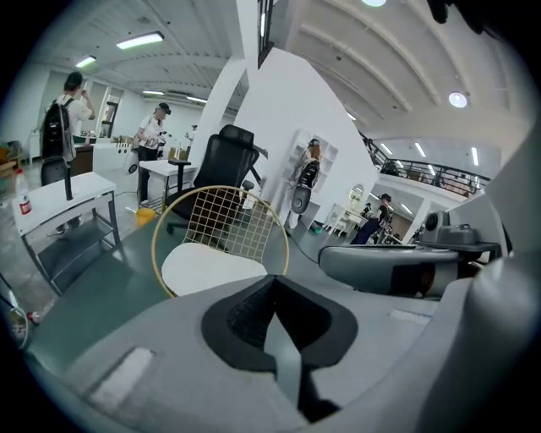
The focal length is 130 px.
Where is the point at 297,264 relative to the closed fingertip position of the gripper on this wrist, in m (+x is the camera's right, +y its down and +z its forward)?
(0.310, 0.562, 1.391)

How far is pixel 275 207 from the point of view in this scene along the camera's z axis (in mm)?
2395

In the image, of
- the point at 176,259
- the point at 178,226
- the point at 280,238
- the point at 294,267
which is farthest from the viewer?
the point at 280,238

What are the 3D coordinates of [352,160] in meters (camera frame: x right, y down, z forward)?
(1.932, -1.295, 2.643)

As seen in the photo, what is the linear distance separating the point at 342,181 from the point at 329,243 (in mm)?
1521

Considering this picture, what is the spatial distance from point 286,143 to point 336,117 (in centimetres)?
136.5

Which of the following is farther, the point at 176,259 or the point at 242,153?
the point at 242,153

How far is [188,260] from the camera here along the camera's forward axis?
42.9 cm

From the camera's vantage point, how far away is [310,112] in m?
2.239

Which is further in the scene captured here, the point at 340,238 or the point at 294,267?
the point at 340,238

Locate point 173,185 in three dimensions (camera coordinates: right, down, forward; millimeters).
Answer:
(-1181, -345, 1302)

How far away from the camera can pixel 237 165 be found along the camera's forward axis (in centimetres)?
115.2

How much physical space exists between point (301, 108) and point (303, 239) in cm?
265.6

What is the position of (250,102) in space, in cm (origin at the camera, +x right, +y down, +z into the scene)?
(-43.9, -228.4, 211.7)

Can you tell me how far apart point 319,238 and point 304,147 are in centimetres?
186.6

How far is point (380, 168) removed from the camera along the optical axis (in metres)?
4.414

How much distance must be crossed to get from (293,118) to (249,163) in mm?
1971

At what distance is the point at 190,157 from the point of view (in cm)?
162.1

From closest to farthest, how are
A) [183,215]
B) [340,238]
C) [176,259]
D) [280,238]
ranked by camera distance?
[176,259], [183,215], [280,238], [340,238]

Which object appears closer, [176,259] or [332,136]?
[176,259]

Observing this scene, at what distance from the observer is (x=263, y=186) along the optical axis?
87.24 inches

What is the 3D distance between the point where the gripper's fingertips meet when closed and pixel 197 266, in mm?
451

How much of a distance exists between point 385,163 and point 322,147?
425.3 cm

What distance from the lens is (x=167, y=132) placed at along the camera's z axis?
373.6 centimetres

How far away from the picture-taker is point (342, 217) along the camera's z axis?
2780 millimetres

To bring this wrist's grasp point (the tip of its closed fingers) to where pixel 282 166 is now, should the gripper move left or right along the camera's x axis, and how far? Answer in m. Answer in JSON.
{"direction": "right", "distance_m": 0.215}

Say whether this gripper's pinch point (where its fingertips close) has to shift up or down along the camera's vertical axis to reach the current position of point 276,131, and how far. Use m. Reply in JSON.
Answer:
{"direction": "up", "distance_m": 1.753}
